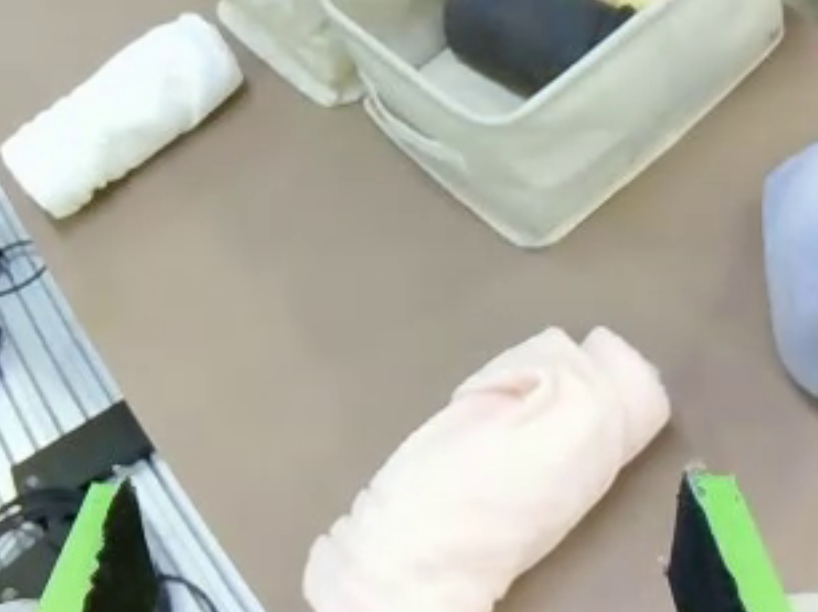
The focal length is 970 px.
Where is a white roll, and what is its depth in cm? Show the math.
Position in the image: (161, 84)
Edge pixels: (20, 186), (223, 42)
Size in pixels = sqrt((223 - 20)^2 + (186 - 42)^2) = 249 px
Physical size ≈ 21.1 cm
Depth = focal length * physical size / size in pixels = 970 * 21.1 / 249 = 82.2 cm
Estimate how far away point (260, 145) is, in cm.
80.3
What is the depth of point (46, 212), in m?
0.834
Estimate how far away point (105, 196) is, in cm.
82.0
